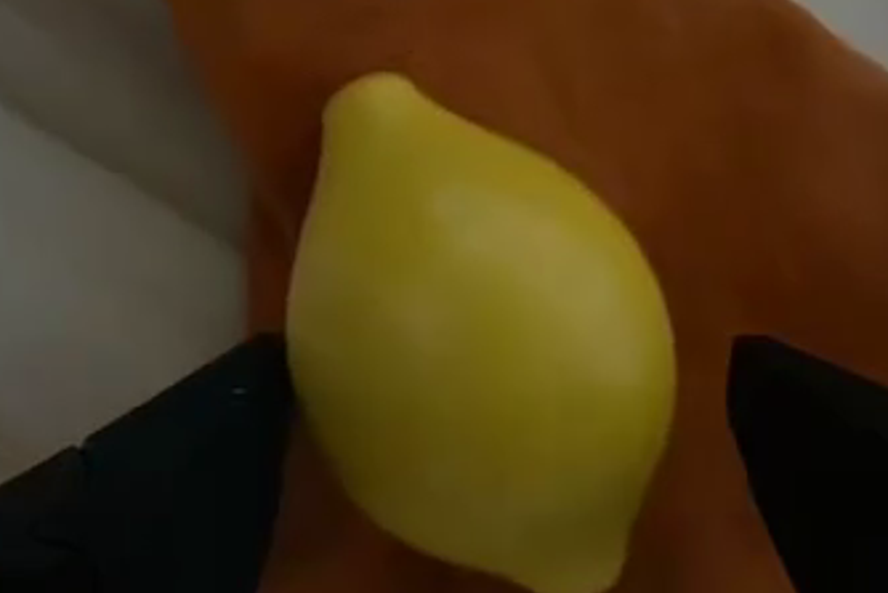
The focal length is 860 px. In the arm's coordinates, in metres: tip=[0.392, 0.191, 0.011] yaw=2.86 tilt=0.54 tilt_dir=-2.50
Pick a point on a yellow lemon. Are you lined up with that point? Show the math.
Yellow lemon: at (482, 333)
Spot straight below the gripper: (512, 385)
Gap right in the image ≈ -0.014 m
Gap up in the image ≈ 0.008 m
Image right, in the arm's axes = (cos(yaw), sin(yaw)) = (cos(2.86), sin(2.86)) = (-0.961, 0.278)
Image up, in the arm's axes = (-sin(yaw), cos(yaw)) = (-0.278, -0.961)
Move = gap right × image right + gap up × image up = -0.014 × (-0.961, 0.278) + 0.008 × (-0.278, -0.961) = (0.011, -0.012) m
Goal = tip + move = (0.392, 0.191) + (0.011, -0.012) = (0.403, 0.179) m
Length of the move = √(0.011² + (-0.012)²) = 0.016 m
Lined up (within 0.02 m)? 0.016 < 0.02, so yes
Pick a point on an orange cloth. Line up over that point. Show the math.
Orange cloth: at (854, 200)
Spot straight below the gripper: (512, 385)
Gap right in the image ≈ 0.041 m
Gap up in the image ≈ 0.023 m
Image right, in the arm's axes = (cos(yaw), sin(yaw)) = (cos(2.86), sin(2.86)) = (-0.961, 0.278)
Image up, in the arm's axes = (-sin(yaw), cos(yaw)) = (-0.278, -0.961)
Move = gap right × image right + gap up × image up = 0.041 × (-0.961, 0.278) + 0.023 × (-0.278, -0.961) = (-0.046, -0.011) m
Goal = tip + move = (0.392, 0.191) + (-0.046, -0.011) = (0.346, 0.180) m
Length of the move = √((-0.046)² + (-0.011)²) = 0.047 m
Lined up already (within 0.02 m)? 0.047 ≥ 0.02, so no
